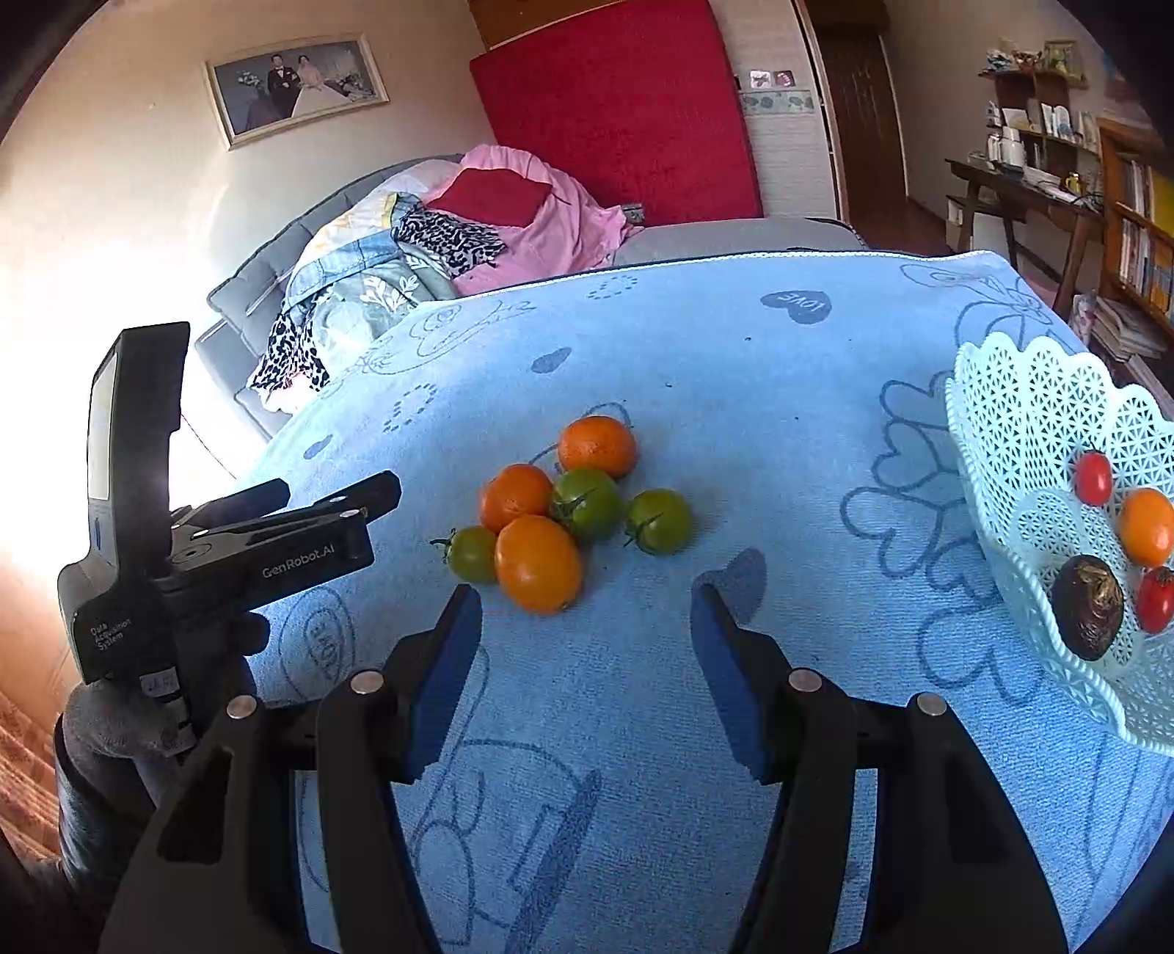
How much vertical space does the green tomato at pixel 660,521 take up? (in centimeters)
Around 2.3 cm.
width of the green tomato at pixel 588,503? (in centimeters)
Around 3.1 cm.
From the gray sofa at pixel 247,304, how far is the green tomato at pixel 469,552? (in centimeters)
Around 176.9 cm.
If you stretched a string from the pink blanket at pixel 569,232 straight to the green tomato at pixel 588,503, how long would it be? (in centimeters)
Around 173.9 cm.
